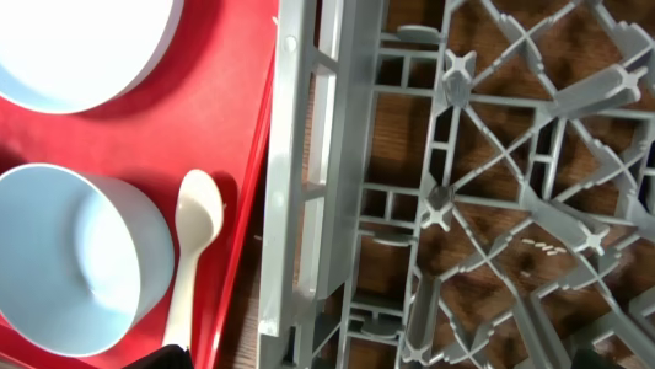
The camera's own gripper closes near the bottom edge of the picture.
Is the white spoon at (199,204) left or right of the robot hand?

It's left for the white spoon at (199,204).

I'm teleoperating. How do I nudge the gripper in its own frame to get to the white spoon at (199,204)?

In the gripper's frame, the offset from the fingertips to the white spoon at (199,204) is 11.3 centimetres to the left, 2.4 centimetres down and 15.9 centimetres forward.

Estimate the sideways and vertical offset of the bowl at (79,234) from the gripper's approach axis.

In the gripper's own frame, pointing the fingers straight at the bowl at (79,234) calls for a shift of 21.2 centimetres to the left and 5.4 centimetres down.

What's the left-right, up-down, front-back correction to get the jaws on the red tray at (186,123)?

Roughly 12.3 centimetres to the left, 2.2 centimetres up and 18.3 centimetres forward.

